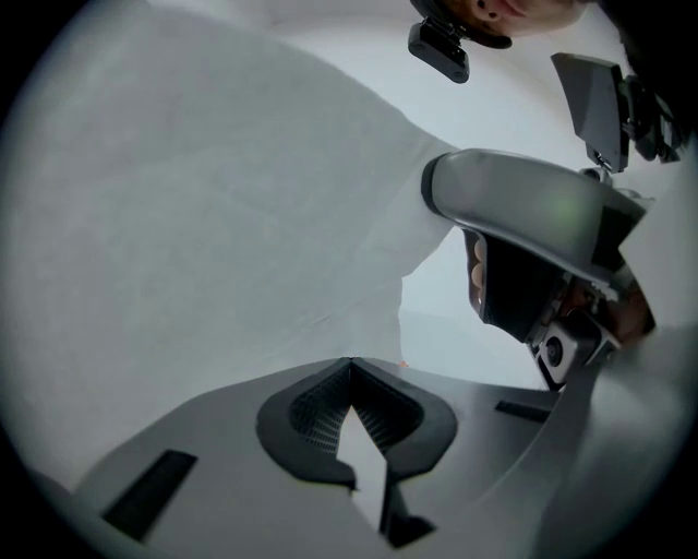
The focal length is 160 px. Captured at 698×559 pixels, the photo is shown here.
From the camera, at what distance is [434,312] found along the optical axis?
47.2cm

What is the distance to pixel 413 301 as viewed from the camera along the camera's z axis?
469mm
